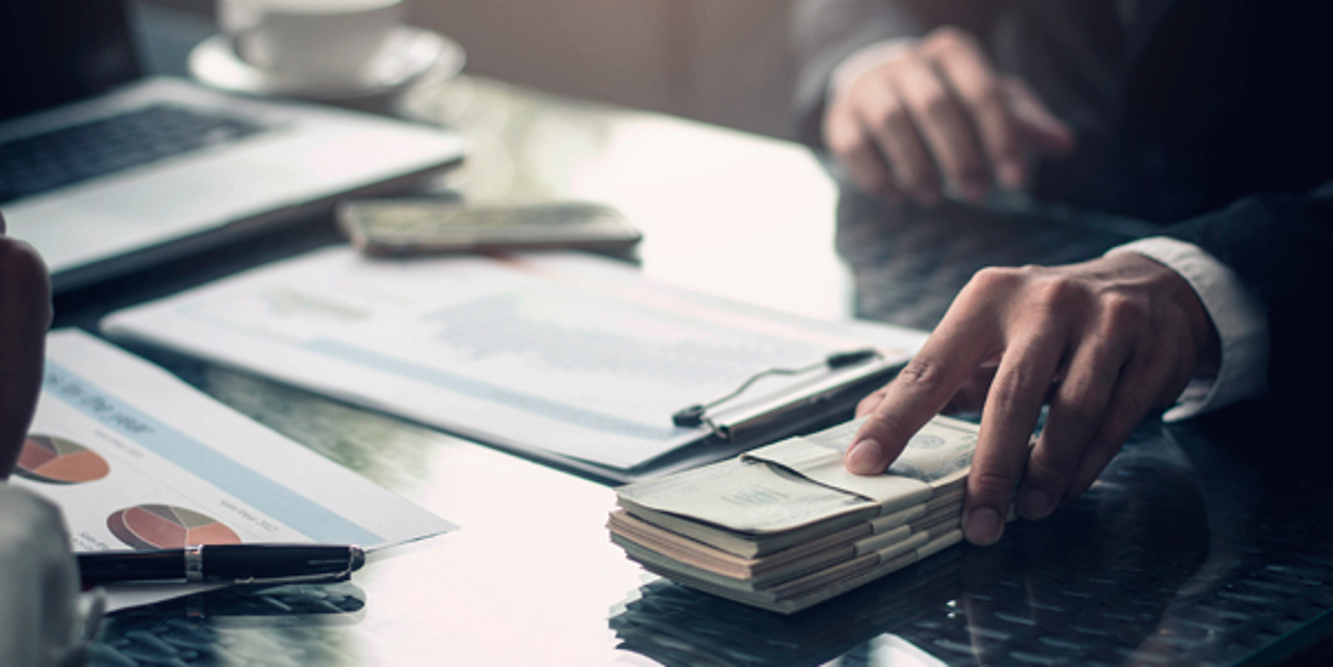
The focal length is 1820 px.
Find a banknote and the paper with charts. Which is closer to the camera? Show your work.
Banknote: pixel (800, 488), depth ≈ 59.3 cm
Paper with charts: pixel (503, 347), depth ≈ 76.1 cm
Compare the depths: 59.3 < 76.1
Closer: banknote
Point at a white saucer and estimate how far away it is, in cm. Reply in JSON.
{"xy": [367, 83], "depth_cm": 114.3}
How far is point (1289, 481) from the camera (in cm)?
65.9
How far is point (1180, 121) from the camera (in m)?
1.156
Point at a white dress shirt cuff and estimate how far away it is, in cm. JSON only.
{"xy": [1227, 319], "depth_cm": 71.8}
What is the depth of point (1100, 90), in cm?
125.8
